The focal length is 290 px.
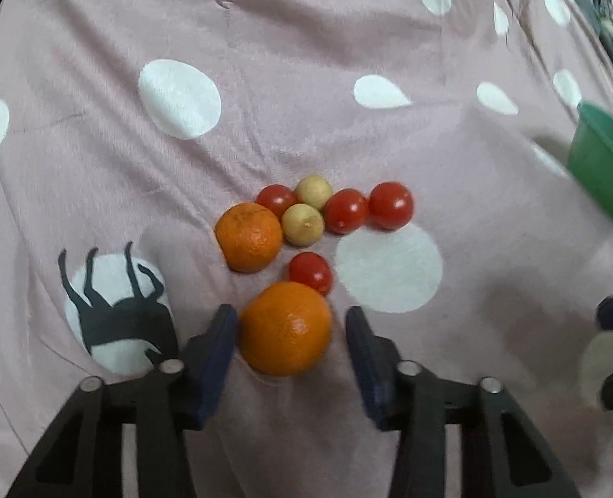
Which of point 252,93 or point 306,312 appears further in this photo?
point 252,93

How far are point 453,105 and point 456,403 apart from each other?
267mm

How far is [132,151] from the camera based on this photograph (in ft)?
0.48

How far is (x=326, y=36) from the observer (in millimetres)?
212

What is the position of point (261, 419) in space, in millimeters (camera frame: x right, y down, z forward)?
(-18, 73, 105)

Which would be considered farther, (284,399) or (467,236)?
(467,236)

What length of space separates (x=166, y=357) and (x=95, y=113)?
164mm

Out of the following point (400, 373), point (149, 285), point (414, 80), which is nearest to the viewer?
point (400, 373)

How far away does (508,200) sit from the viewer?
18.0cm

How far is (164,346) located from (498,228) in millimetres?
227

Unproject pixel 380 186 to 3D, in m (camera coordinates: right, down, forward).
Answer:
(0.048, -0.040, 0.178)

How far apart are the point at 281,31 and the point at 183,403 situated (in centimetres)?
27.2

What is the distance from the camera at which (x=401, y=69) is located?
0.862 ft

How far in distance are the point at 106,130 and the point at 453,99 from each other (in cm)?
36.3

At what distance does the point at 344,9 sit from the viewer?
0.644ft

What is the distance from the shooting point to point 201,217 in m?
0.15

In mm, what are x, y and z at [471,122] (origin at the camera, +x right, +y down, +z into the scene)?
(156, -117, 216)

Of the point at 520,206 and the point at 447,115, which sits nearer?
the point at 520,206

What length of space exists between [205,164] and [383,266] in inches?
5.28

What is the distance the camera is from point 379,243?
0.18m

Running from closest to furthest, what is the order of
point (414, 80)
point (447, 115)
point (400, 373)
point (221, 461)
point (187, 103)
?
point (400, 373) < point (221, 461) < point (187, 103) < point (447, 115) < point (414, 80)

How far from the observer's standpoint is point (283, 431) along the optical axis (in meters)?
0.11

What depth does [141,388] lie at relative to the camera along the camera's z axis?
6.3 cm
